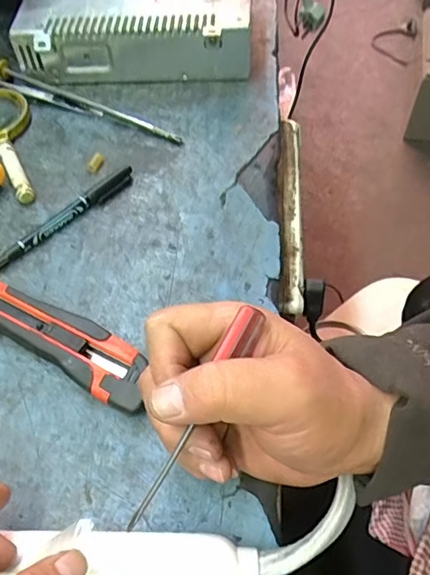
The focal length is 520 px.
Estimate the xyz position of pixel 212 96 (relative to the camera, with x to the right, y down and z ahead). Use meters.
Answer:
(-0.003, -0.172, 0.499)

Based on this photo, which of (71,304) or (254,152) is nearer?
(71,304)

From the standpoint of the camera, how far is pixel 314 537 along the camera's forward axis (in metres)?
0.262

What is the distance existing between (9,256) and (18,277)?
0.016m

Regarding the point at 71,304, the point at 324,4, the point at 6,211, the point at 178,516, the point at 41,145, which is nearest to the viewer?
the point at 178,516

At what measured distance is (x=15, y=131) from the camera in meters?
0.471

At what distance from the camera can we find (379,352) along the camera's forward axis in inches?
10.88

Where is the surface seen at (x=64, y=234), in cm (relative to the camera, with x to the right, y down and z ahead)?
(-11.7, -4.0, 40.5)

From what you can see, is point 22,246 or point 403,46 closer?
point 22,246

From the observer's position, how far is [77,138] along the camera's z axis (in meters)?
0.471

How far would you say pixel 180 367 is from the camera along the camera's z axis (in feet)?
0.799

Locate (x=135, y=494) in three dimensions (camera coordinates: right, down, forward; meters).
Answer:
(-0.046, 0.119, 0.290)

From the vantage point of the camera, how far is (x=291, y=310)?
0.406 meters

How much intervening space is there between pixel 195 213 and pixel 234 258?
0.054 meters

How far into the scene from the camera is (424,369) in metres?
0.269

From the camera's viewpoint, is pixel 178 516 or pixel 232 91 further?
pixel 232 91

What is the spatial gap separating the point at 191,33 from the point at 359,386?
358 millimetres

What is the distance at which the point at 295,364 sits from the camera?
0.234 m

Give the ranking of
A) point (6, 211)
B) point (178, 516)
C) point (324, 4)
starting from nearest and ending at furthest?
1. point (178, 516)
2. point (6, 211)
3. point (324, 4)

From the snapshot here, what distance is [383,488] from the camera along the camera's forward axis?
277mm

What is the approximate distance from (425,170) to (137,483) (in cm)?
153.8

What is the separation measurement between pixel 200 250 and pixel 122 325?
3.30 inches

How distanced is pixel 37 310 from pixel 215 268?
0.128m
